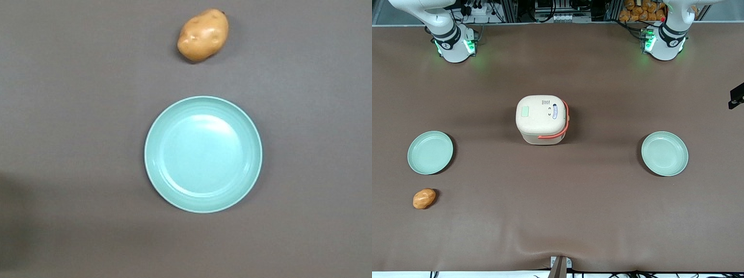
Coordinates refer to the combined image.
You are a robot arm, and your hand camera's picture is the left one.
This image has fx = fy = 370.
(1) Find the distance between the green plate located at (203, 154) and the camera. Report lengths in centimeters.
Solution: The green plate located at (203, 154) sits about 64.1 centimeters away.
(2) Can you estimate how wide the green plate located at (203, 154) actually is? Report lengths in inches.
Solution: Close to 7.9 inches.
